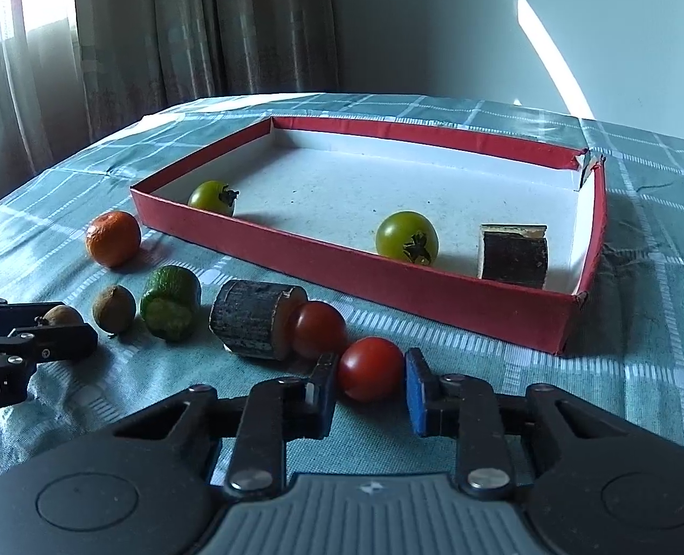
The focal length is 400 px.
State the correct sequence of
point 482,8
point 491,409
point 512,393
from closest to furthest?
point 491,409
point 512,393
point 482,8

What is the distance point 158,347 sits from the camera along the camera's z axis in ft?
0.640

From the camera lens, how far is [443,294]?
0.567 feet

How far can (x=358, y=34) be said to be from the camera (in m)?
1.154

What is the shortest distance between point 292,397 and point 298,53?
1308mm

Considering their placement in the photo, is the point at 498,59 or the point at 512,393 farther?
the point at 498,59

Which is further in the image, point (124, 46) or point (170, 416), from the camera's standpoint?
point (124, 46)

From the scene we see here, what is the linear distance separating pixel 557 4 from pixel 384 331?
101.6cm

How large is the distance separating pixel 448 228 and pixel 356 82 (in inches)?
46.88

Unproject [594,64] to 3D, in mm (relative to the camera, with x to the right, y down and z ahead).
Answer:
(613, -524, 746)

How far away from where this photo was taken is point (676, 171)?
320 mm

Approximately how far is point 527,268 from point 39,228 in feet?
1.437

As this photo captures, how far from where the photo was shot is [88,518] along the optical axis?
0.140 feet

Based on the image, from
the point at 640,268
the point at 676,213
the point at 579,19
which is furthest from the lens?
the point at 579,19

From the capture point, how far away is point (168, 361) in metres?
0.186

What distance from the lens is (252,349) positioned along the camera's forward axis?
168 millimetres

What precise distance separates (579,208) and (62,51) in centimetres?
108.1

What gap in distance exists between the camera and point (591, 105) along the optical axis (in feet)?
2.653

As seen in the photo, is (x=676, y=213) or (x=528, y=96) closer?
(x=676, y=213)

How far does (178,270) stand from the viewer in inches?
7.97

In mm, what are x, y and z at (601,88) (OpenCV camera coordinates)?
(635, -467, 766)

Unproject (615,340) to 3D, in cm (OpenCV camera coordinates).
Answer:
(13.3, 3.2, 16.3)

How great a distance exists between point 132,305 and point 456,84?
3.671 feet
